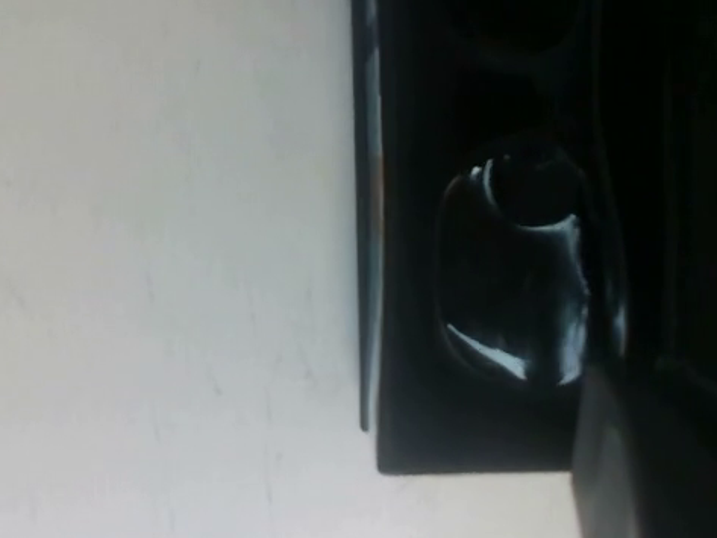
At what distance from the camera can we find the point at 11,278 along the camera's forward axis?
22.6cm

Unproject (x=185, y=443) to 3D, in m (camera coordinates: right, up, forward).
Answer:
(-0.045, -0.045, 0.234)

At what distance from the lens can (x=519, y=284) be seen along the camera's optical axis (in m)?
0.195

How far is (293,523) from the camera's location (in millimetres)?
238

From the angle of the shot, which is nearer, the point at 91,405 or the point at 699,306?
the point at 699,306

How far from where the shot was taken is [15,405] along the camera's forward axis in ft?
0.755

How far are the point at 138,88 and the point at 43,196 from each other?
0.036 m

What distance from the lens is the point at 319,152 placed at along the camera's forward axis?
22.8cm

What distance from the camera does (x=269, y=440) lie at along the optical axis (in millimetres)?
235

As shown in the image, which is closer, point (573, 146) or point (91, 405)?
point (573, 146)

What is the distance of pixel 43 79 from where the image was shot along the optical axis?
0.730 feet

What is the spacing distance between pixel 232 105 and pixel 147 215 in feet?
0.115

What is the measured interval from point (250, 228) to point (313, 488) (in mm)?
70

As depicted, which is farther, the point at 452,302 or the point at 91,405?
the point at 91,405

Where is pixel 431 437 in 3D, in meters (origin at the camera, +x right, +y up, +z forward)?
(0.016, -0.036, 0.199)

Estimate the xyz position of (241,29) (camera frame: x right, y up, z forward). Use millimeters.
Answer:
(-29, 60, 224)

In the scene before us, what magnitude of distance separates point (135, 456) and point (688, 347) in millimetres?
135

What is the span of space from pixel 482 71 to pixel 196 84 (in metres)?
0.074

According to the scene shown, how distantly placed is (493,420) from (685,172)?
6.5 centimetres

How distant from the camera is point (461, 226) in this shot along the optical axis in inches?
7.66

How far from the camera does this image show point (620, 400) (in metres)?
0.106
